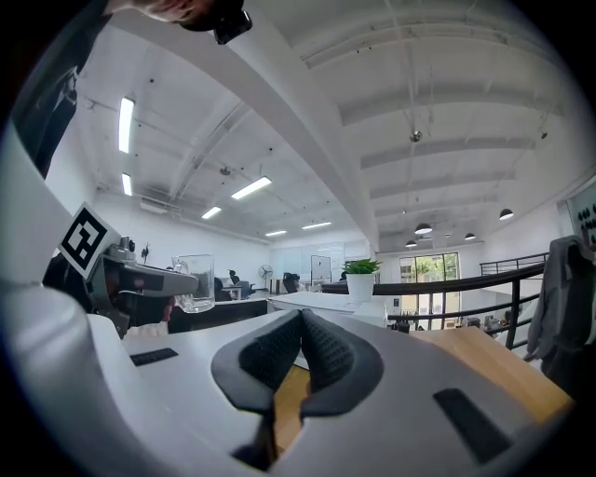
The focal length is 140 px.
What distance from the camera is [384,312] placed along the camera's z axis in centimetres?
32.9

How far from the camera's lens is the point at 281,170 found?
11.548 feet

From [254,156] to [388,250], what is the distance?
21.777ft

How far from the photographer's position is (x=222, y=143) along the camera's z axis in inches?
99.53

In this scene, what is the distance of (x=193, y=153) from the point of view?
2436 millimetres

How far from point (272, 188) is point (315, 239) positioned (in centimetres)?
312.4

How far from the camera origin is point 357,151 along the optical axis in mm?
2824

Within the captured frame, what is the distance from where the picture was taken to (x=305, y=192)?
179.26 inches

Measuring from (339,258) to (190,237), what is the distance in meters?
6.33

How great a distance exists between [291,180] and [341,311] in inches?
160.47

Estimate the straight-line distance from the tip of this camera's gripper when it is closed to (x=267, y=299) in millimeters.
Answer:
510

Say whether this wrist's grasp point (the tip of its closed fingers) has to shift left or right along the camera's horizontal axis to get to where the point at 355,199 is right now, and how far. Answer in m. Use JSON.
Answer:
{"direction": "right", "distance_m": 0.912}

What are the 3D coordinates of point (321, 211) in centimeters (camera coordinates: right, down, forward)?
(89.6, -114.2, 567.8)

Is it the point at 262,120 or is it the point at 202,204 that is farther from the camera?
the point at 202,204

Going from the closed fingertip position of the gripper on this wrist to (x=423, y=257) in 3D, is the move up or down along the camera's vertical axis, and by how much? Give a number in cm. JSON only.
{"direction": "down", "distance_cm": 76.5}

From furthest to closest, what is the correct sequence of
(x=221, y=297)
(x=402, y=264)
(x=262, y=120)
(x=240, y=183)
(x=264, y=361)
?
(x=402, y=264) > (x=240, y=183) > (x=262, y=120) > (x=221, y=297) > (x=264, y=361)

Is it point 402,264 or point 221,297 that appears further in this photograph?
point 402,264

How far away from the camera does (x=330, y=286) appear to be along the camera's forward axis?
3.616ft

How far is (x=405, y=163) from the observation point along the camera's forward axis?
2.85m

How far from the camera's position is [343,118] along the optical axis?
2.12 metres

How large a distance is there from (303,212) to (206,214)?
3.73 m

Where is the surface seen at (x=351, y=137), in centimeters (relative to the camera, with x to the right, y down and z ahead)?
(108.1, -214.7, 247.8)

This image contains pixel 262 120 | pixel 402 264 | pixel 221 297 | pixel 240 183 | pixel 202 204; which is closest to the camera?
pixel 221 297

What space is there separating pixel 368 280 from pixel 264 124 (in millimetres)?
3084

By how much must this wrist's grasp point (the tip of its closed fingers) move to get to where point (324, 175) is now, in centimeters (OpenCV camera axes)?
(29.3, -80.0, 143.6)

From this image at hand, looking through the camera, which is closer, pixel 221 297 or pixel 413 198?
pixel 221 297

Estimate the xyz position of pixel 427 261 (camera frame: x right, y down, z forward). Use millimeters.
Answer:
(5826, 982, 5079)
